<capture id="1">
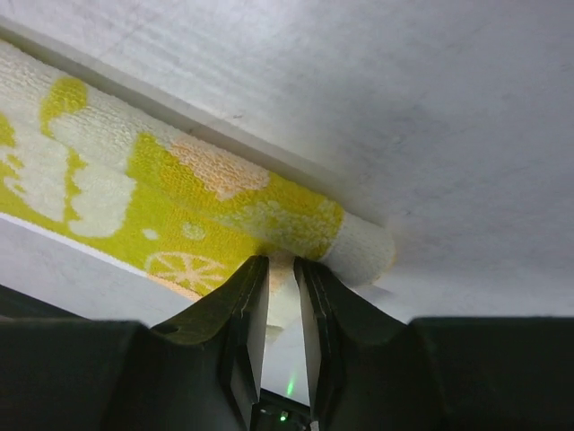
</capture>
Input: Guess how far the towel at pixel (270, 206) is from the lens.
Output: Measured from the camera, the towel at pixel (270, 206) is 0.117 metres away.
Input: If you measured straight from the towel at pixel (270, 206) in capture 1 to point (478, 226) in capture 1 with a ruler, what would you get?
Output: The real-world distance between the towel at pixel (270, 206) in capture 1 and point (478, 226) in capture 1 is approximately 0.067 metres.
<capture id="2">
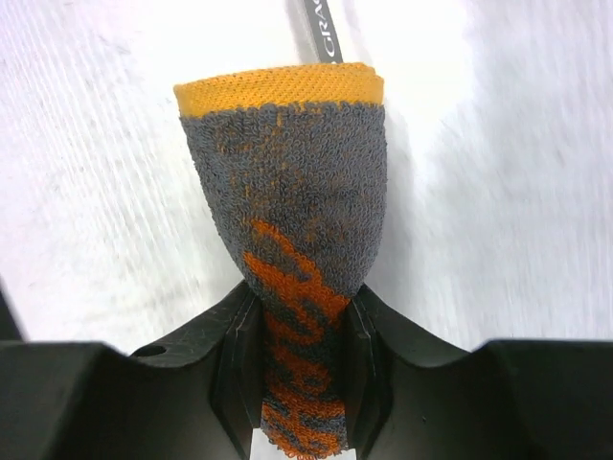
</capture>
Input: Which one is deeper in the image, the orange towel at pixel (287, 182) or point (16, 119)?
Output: Between point (16, 119) and the orange towel at pixel (287, 182), the greater distance from the camera belongs to point (16, 119).
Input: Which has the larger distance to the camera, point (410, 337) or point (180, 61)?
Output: Between point (410, 337) and point (180, 61), the one lying at greater depth is point (180, 61).
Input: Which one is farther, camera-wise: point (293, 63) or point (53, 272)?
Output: Between point (293, 63) and point (53, 272), the object deeper in the scene is point (53, 272).
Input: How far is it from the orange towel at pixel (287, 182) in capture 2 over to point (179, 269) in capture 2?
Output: Measured point to point, the orange towel at pixel (287, 182) in capture 2 and point (179, 269) in capture 2 are 0.105 metres apart.
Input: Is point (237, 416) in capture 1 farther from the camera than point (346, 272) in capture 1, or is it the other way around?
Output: Depth comparison of point (237, 416) in capture 1 and point (346, 272) in capture 1: the farther is point (346, 272) in capture 1.
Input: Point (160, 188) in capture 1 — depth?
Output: In camera coordinates, point (160, 188) in capture 1 has a depth of 0.126 metres.
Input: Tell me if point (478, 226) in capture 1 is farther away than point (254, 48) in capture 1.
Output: Yep
